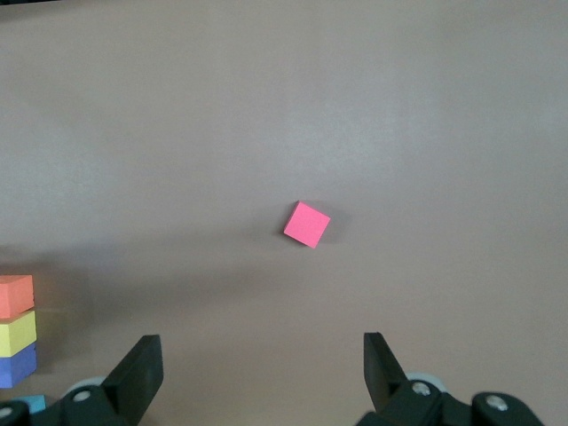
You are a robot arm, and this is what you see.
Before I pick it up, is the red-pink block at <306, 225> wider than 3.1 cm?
Yes.
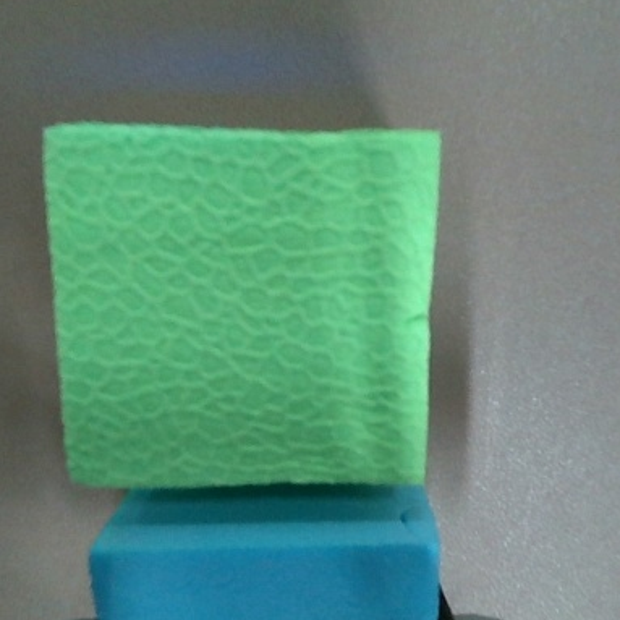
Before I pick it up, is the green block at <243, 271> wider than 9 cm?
No.
